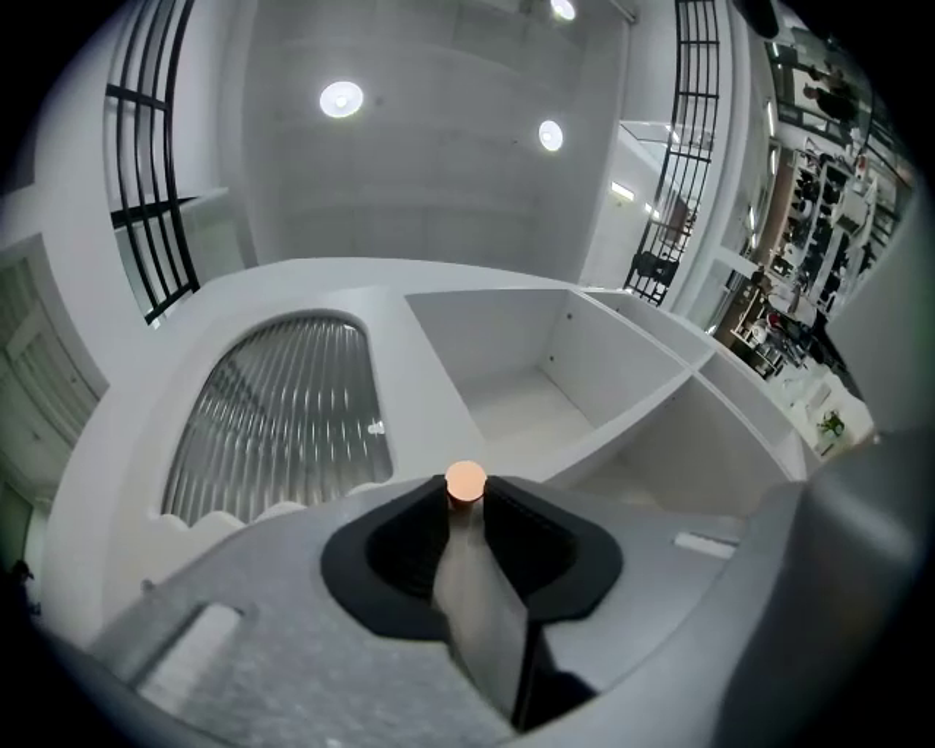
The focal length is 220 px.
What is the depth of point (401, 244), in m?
3.92
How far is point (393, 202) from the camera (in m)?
3.34
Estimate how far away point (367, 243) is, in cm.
367.5
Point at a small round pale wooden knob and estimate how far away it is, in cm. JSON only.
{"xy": [465, 478], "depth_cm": 10.8}
